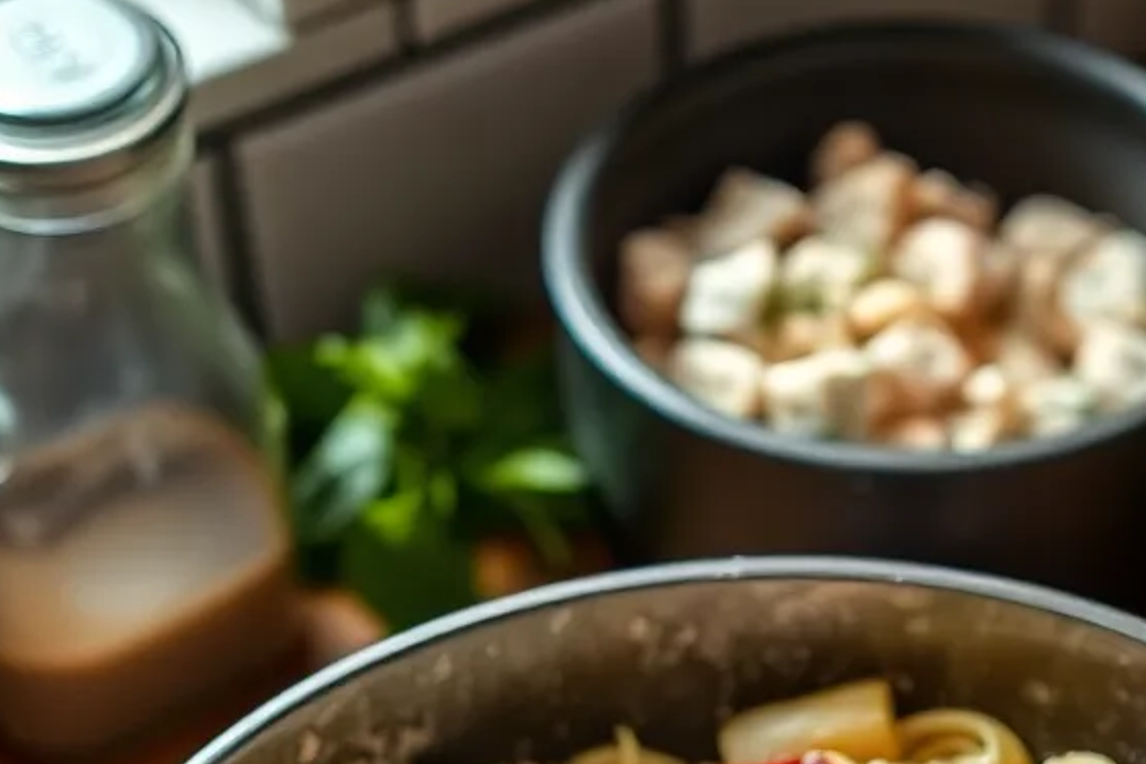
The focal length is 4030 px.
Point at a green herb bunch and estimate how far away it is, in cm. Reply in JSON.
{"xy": [420, 455], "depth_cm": 92.7}
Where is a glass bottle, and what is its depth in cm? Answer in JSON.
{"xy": [82, 392], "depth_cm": 86.7}
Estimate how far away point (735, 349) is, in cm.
92.0
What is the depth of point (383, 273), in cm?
98.2
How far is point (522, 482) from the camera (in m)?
0.92
